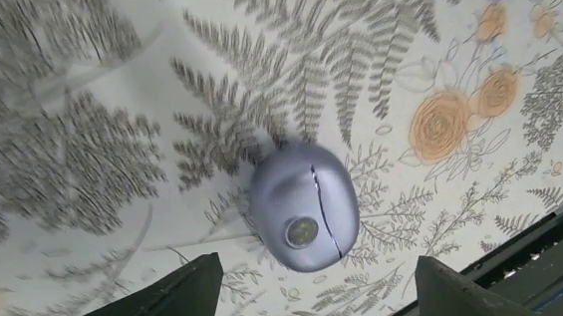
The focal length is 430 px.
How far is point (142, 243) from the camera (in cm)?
18.9
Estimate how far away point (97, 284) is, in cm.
18.8
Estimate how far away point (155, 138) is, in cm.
17.2
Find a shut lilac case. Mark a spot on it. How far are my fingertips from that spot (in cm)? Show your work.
Where the fingertips would meet: at (315, 262), depth ≈ 14.9 cm
Shut lilac case: at (302, 207), depth ≈ 18.7 cm
Ahead = object depth - fingertip depth = 18.7 - 14.9 = 3.8 cm
Right of the fingertips ≈ -0.6 cm
Down from the fingertips ≈ -1.9 cm
Straight-line distance = sqrt(ahead^2 + right^2 + down^2) = sqrt(3.8^2 + (-0.6)^2 + (-1.9)^2) = 4.3 cm
